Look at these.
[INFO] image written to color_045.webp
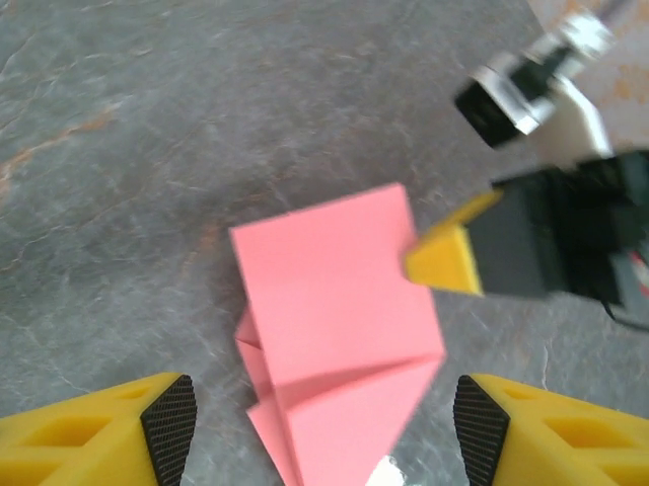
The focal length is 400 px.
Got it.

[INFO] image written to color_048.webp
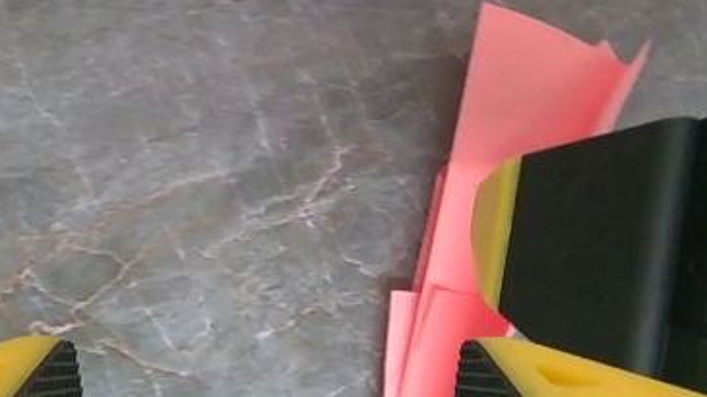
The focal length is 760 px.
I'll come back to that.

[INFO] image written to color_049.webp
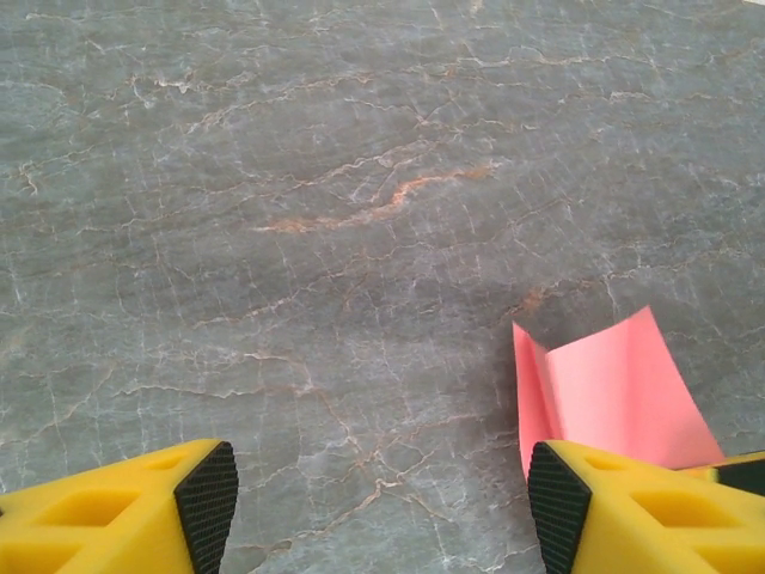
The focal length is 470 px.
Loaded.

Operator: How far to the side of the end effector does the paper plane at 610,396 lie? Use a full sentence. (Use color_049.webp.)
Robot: Relative to the jaws, the side-to-side position of the paper plane at 610,396 is 13.8 centimetres right.
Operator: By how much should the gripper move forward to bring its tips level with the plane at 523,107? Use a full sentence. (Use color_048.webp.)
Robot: The along-axis distance from the fingertips to the plane at 523,107 works out to 17.3 centimetres.
